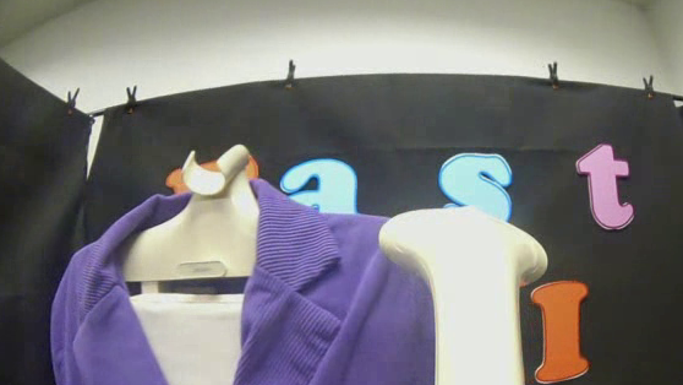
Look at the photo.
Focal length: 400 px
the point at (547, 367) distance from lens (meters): 0.822
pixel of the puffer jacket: not visible
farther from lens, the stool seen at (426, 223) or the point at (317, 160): not found
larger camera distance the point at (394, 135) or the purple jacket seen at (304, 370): point at (394, 135)
